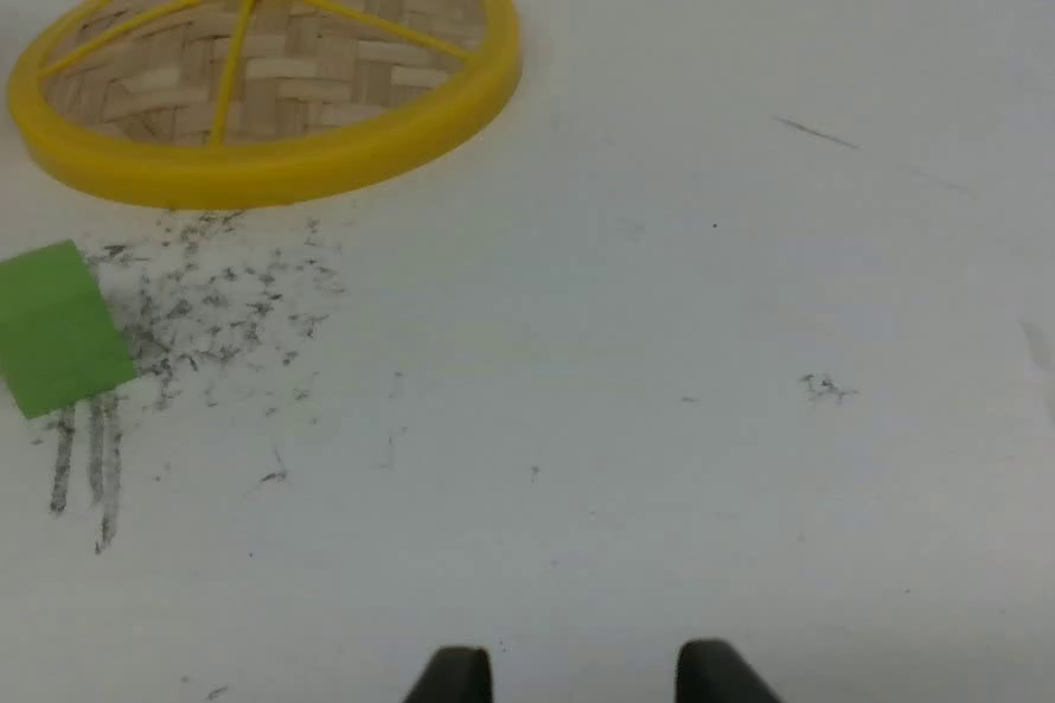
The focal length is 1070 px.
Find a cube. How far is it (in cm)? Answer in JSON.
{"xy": [34, 300], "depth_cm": 31.4}
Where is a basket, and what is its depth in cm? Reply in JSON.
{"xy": [193, 102], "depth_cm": 41.9}
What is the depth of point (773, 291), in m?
0.353
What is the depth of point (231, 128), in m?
0.409
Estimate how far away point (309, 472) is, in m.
0.304
